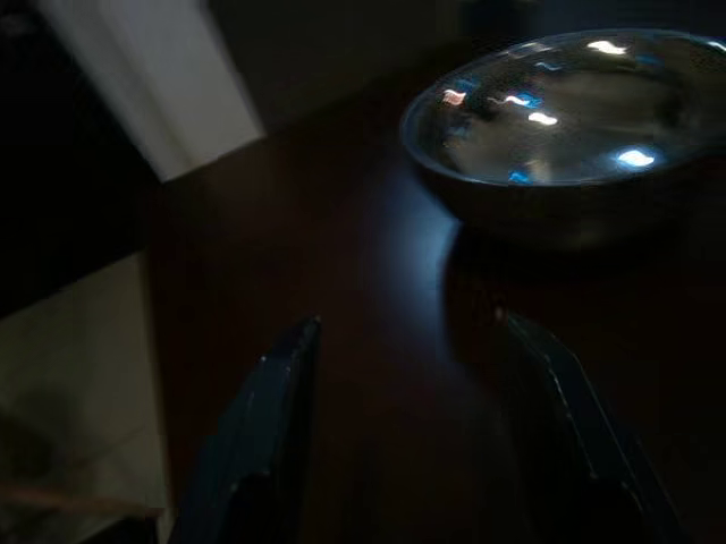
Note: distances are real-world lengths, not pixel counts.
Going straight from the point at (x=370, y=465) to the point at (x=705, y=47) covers 10 inches.
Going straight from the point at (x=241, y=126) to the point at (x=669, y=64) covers 30 inches.
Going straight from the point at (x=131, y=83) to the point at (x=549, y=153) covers 32 inches.
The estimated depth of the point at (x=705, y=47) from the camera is 9 inches.
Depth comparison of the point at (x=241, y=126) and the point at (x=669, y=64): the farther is the point at (x=241, y=126).
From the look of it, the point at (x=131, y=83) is 33 inches from the camera.
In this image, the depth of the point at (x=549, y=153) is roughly 11 inches.
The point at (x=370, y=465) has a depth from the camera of 7 inches.
